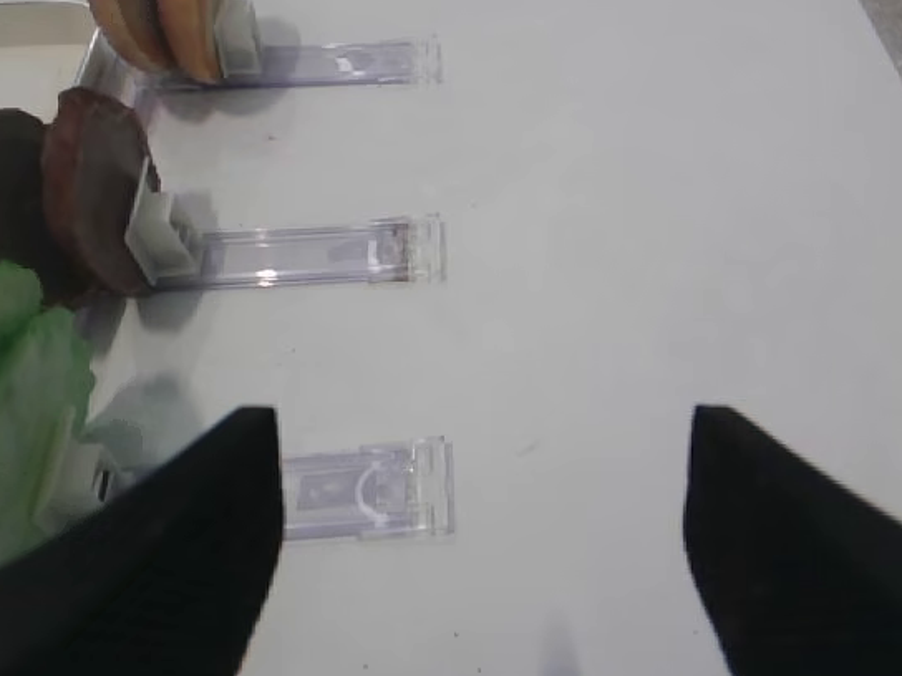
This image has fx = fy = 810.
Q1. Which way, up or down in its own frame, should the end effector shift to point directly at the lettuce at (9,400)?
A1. down

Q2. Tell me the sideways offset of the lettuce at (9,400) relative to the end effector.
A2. left 12.4 cm

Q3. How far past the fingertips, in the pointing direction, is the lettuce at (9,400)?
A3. 8.5 cm

